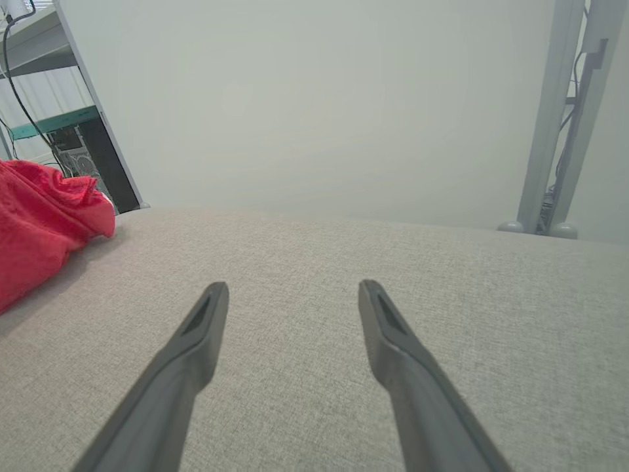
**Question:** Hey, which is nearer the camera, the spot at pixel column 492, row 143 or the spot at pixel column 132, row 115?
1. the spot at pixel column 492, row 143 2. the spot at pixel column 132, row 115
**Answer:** 1. the spot at pixel column 492, row 143

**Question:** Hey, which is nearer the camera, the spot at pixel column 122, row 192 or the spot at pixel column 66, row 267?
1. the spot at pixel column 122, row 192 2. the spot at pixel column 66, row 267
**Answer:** 2. the spot at pixel column 66, row 267

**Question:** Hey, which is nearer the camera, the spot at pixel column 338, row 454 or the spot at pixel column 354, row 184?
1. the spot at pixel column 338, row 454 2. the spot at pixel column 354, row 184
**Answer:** 1. the spot at pixel column 338, row 454

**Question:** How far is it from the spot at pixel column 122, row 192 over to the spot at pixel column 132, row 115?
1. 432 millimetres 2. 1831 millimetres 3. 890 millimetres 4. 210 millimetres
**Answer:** 3. 890 millimetres

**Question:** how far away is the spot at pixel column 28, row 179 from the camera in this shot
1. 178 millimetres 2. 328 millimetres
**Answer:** 2. 328 millimetres

